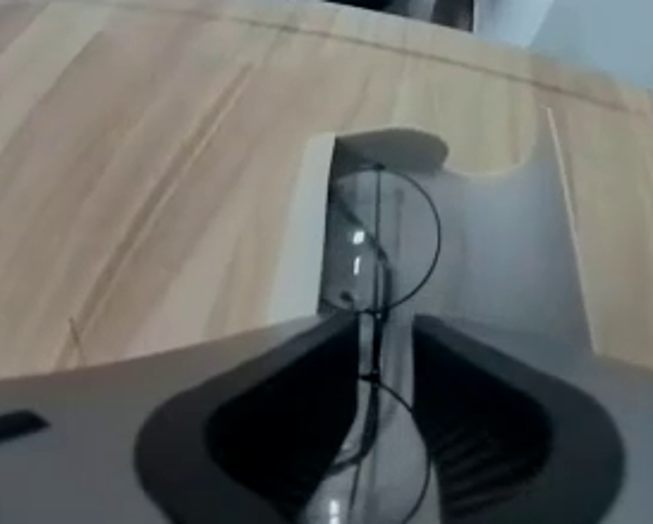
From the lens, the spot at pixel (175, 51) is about 0.19m away.
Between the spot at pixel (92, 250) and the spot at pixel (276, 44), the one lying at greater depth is the spot at pixel (276, 44).
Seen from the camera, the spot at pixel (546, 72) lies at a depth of 0.17m.
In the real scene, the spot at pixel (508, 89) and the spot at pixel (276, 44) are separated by 0.14m, point to point.
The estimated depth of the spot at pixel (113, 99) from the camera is 0.18m.
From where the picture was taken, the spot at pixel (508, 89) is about 0.17m away.
